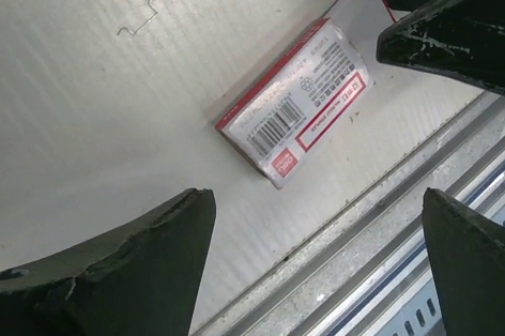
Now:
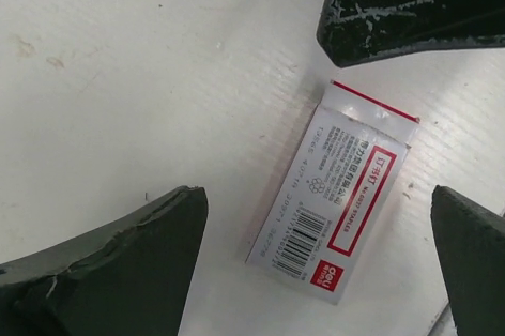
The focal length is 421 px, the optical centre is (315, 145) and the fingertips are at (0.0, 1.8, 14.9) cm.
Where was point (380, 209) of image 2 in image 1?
[340, 123]
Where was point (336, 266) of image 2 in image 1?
[294, 157]
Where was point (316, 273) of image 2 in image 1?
[278, 157]
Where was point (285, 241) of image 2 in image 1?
[264, 121]
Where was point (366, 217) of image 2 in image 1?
[329, 125]
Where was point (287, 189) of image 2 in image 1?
[282, 77]
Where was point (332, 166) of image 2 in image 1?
[323, 73]
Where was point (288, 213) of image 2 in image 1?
[276, 98]
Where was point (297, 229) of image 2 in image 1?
[279, 114]
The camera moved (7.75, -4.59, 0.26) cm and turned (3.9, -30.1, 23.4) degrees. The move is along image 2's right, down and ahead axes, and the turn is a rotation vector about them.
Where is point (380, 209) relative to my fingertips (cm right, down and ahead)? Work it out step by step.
In image 1: (340, 123)
Lens distortion: small
With the camera's turn undone = (340, 123) rotated by (-3.9, 30.1, -23.4) degrees = (578, 89)
Parallax in x = 578 − 380 = 198 px
Pixels from centre = 578 − 315 = 263 px
Depth = (focal length × move right − pixels from centre × move ahead) / parallax = (421 × 7.75 − 263 × 0.26) / 198 = (3262.75 − 68.38) / 198 = 3194.37 / 198 = 16.1 cm
Right of the camera = (x − centre x) × depth / focal length = (380 − 315) × 16.1 / 421 = 2.5 cm
Down from the camera = (y − centre y) × depth / focal length = (209 − 145) × 16.1 / 421 = 2.4 cm
From the fingertips = (right, down, depth) − fingertips = (2.5, 2.4, 16.1) − (0.0, 1.8, 14.9) = (2.5, 0.6, 1.2) cm
Would closing now pinch that exact spot? maybe
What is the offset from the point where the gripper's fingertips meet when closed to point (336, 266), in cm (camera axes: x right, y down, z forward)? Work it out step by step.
In image 1: (294, 157)
Lens distortion: small
With the camera's turn undone = (294, 157) rotated by (-3.9, 30.1, -23.4) degrees = (540, 148)
Parallax in x = 540 − 336 = 204 px
Pixels from centre = 540 − 315 = 225 px
Depth = (focal length × move right − pixels from centre × move ahead) / parallax = (421 × 7.75 − 225 × 0.26) / 204 = (3262.75 − 58.5) / 204 = 3204.25 / 204 = 15.7 cm
Right of the camera = (x − centre x) × depth / focal length = (336 − 315) × 15.7 / 421 = 0.8 cm
Down from the camera = (y − centre y) × depth / focal length = (266 − 145) × 15.7 / 421 = 4.5 cm
From the fingertips = (right, down, depth) − fingertips = (0.8, 4.5, 15.7) − (0.0, 1.8, 14.9) = (0.8, 2.7, 0.8) cm
Would closing now pinch that exact spot? no
